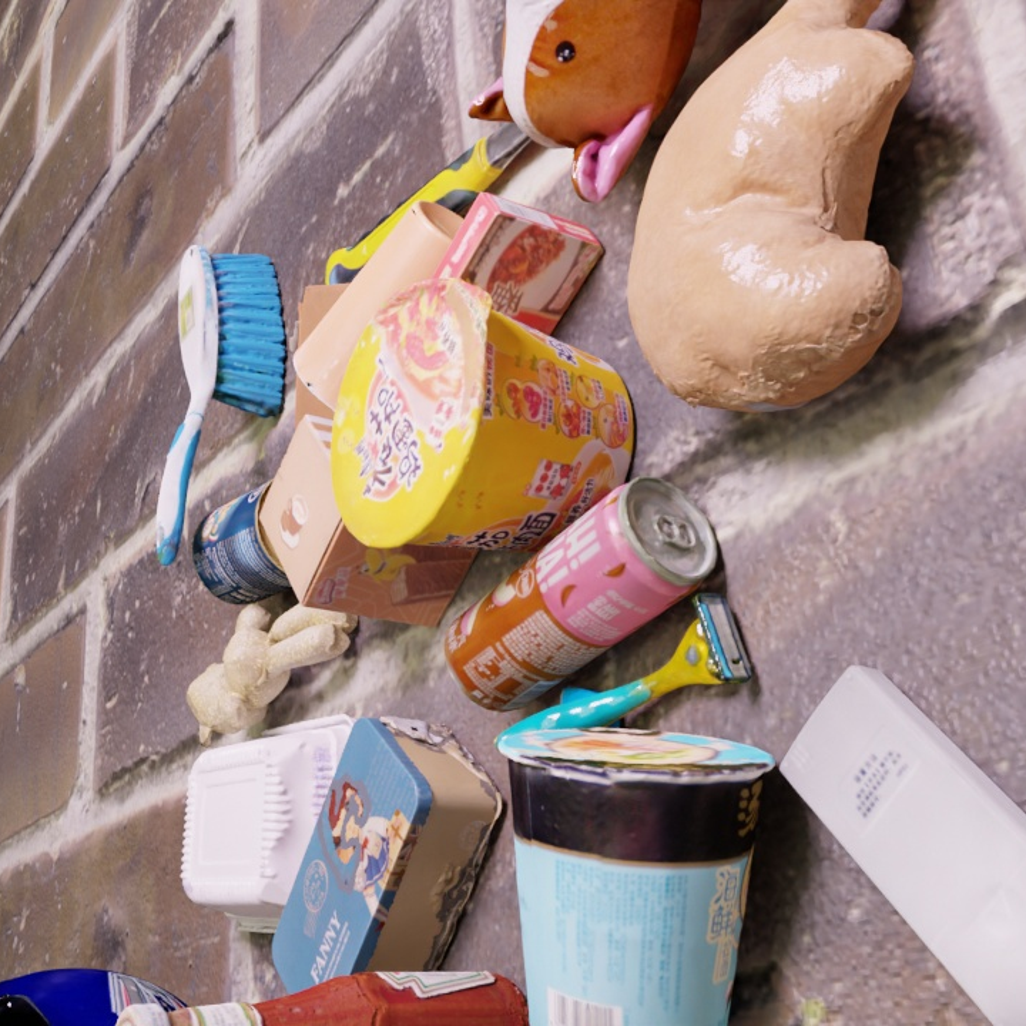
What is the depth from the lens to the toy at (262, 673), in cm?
89.3
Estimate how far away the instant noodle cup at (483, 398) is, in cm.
67.1
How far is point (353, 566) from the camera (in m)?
0.736
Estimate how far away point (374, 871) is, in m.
0.701
